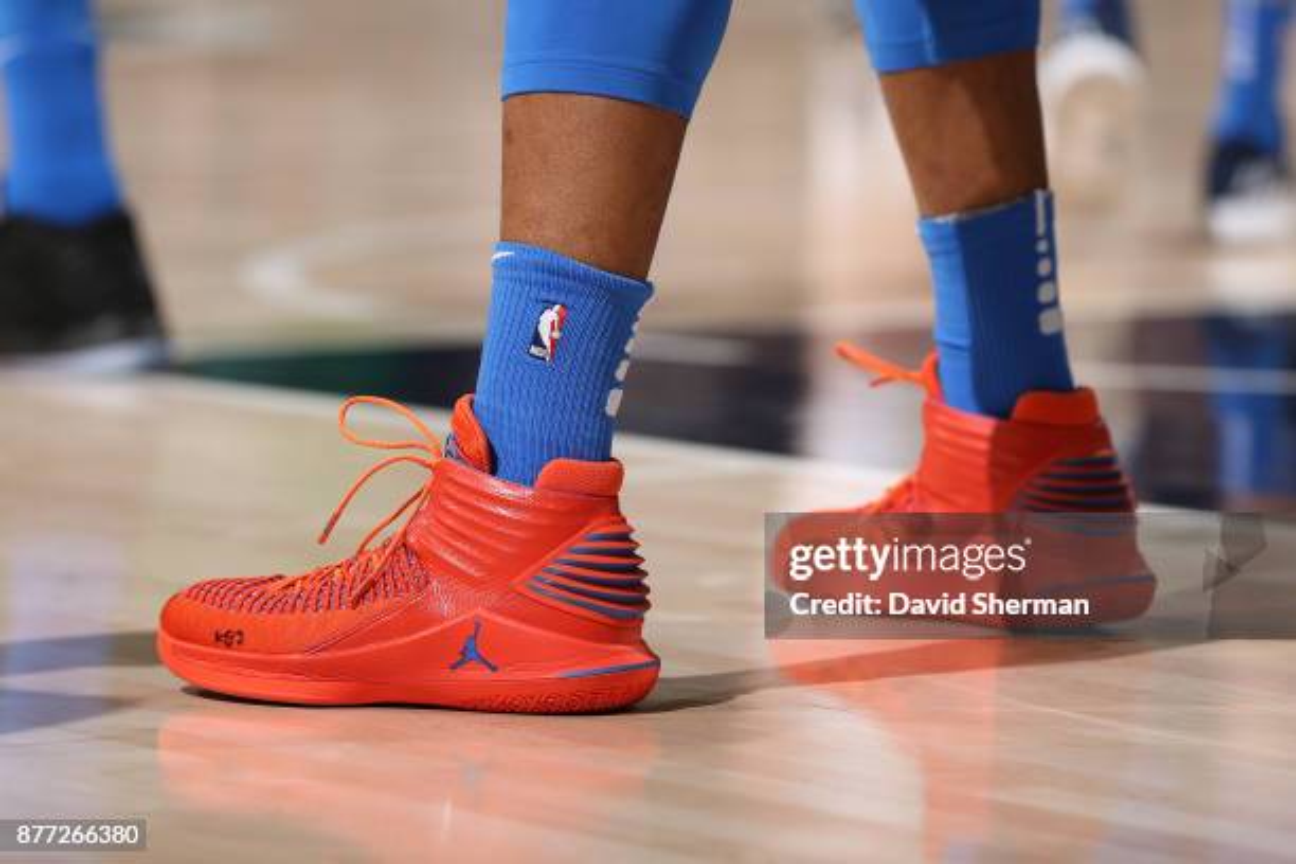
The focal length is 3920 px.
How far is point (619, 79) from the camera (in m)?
2.434
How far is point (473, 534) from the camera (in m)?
2.464
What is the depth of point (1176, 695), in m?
2.508
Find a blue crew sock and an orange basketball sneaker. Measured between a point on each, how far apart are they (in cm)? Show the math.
Blue crew sock: at (553, 358), depth ~ 245.8 cm
Orange basketball sneaker: at (441, 596), depth ~ 247.1 cm
Gap across the image ~ 16.5 cm
Depth gap = 247.1 - 245.8 = 1.3 cm
Total distance = sqrt(gap across the image**2 + depth gap**2) = sqrt(16.5**2 + 1.3**2) = 16.6 cm
